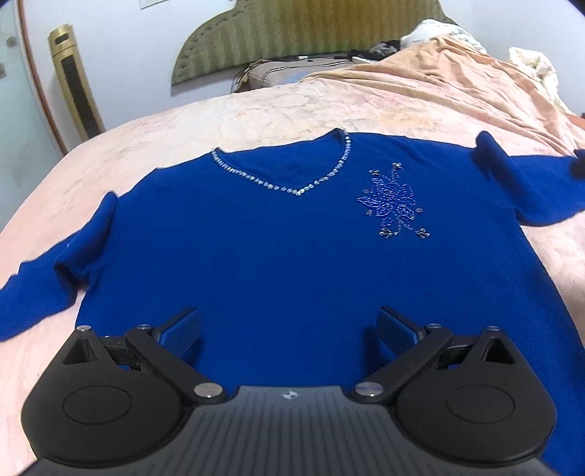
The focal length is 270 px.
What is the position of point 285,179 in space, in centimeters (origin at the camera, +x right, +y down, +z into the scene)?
(-0.4, -7.1, 29.4)

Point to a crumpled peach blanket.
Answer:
[456, 73]

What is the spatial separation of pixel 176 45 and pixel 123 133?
2.871 feet

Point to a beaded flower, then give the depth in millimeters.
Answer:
[393,201], 251 millimeters

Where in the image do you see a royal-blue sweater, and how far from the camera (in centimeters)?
(277, 256), 21.6 centimeters

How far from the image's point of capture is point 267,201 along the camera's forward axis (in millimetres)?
269

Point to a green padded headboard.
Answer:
(292, 33)

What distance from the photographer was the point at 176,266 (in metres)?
0.219

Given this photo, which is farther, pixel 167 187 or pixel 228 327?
pixel 167 187

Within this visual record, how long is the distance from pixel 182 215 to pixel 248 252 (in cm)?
9.5

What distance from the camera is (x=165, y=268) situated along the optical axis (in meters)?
0.218

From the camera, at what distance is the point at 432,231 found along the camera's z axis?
21.6 cm

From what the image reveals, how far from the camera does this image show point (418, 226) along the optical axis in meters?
0.223

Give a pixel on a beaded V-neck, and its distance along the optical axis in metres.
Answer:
[292, 185], 0.286 metres

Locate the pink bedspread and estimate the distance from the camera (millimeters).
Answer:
(292, 109), 467 millimeters

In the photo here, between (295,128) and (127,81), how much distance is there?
1.254m

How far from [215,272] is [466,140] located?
387mm

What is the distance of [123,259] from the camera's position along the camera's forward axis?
9.06 inches

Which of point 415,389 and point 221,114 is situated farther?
point 221,114

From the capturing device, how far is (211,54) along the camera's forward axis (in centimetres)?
109.9

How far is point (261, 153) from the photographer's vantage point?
1.126 ft

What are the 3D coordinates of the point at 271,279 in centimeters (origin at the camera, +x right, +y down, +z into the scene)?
(-1.3, 2.6, 20.1)
